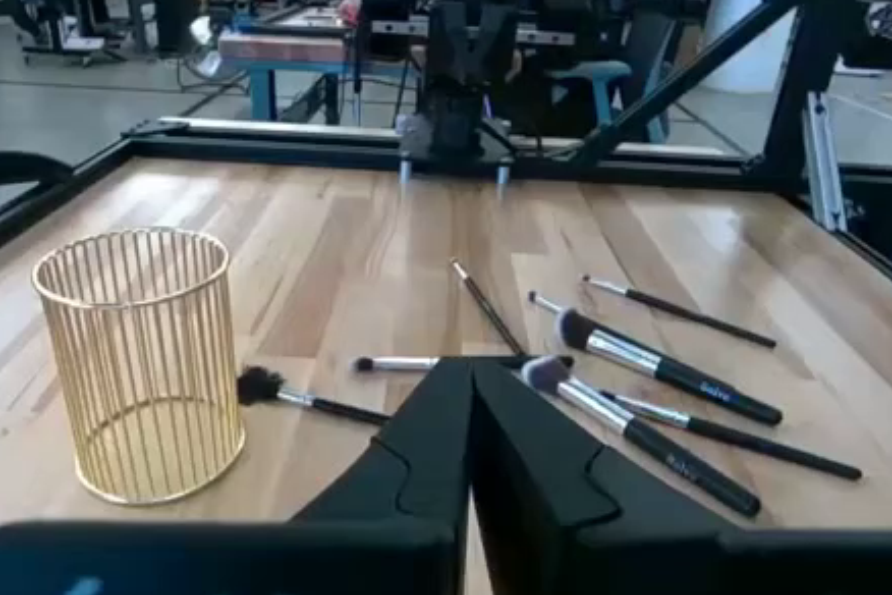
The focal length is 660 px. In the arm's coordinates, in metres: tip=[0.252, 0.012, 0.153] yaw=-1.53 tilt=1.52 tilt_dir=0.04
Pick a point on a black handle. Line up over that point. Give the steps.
Black handle: pixel (642, 435)
Spot straight below the gripper: below the image
Gap right in the image ≈ 0.108 m
Gap up in the image ≈ 0.187 m
Image right, in the arm's axes = (cos(yaw), sin(yaw)) = (cos(-1.53), sin(-1.53)) = (0.041, -0.999)
Image up, in the arm's axes = (-sin(yaw), cos(yaw)) = (0.999, 0.041)
Move = gap right · image right + gap up · image up = 0.108 · (0.041, -0.999) + 0.187 · (0.999, 0.041) = (0.191, -0.100) m
Goal = tip + move = (0.252, 0.012) + (0.191, -0.100) = (0.443, -0.088) m
Length of the move = √(0.191² + (-0.100)²) = 0.216 m
Lined up already (within 0.02 m)? 0.216 ≥ 0.02, so no
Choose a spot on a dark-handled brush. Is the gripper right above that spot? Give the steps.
Dark-handled brush: pixel (261, 386)
Spot straight below the gripper: below the image
Gap right in the image ≈ -0.092 m
Gap up in the image ≈ 0.217 m
Image right, in the arm's axes = (cos(yaw), sin(yaw)) = (cos(-1.53), sin(-1.53)) = (0.041, -0.999)
Image up, in the arm's axes = (-sin(yaw), cos(yaw)) = (0.999, 0.041)
Move = gap right · image right + gap up · image up = -0.092 · (0.041, -0.999) + 0.217 · (0.999, 0.041) = (0.213, 0.101) m
Goal = tip + move = (0.252, 0.012) + (0.213, 0.101) = (0.465, 0.113) m
Length of the move = √(0.213² + 0.101²) = 0.236 m
Lined up (within 0.02 m)? 0.236 ≥ 0.02, so no
